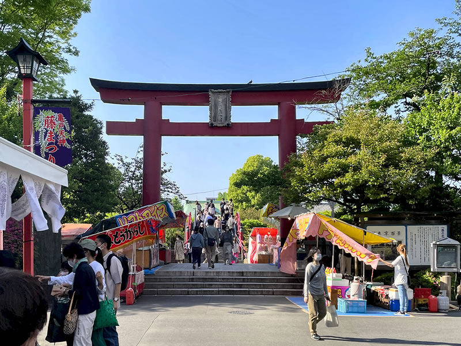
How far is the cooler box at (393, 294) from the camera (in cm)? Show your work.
Edge pixels: (393, 287), (393, 299)
True span ≈ 31.6 cm
Apparent span = 299 - 287 = 12 px
Focal length ≈ 480 px
Depth = focal length * true span / apparent span = 480 * 31.6 / 12 = 1264.0 cm
